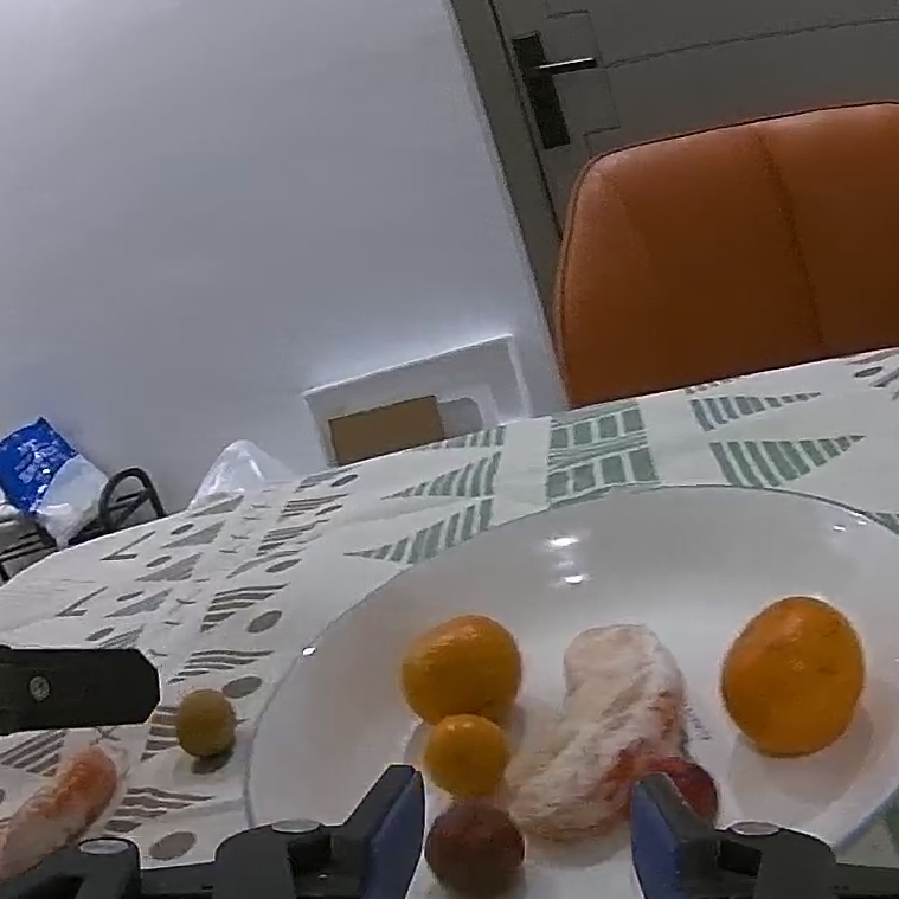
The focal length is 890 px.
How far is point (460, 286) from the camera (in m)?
1.720
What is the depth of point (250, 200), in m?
1.668
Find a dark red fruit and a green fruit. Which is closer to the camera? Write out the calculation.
Dark red fruit: at (474, 845), depth ≈ 21.3 cm
Green fruit: at (204, 717), depth ≈ 32.4 cm
Depths: 21.3 < 32.4
Answer: dark red fruit
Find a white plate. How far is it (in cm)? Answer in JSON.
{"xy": [685, 562], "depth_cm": 31.1}
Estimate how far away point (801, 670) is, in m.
0.222
